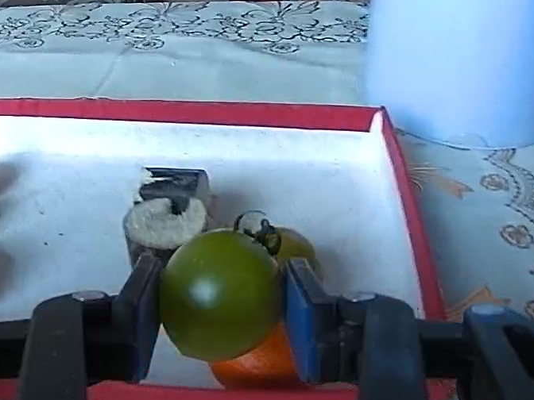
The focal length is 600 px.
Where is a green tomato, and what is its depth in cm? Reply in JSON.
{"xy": [220, 295], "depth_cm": 12.5}
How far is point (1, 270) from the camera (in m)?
0.264
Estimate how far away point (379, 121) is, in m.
0.322
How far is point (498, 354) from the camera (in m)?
0.072
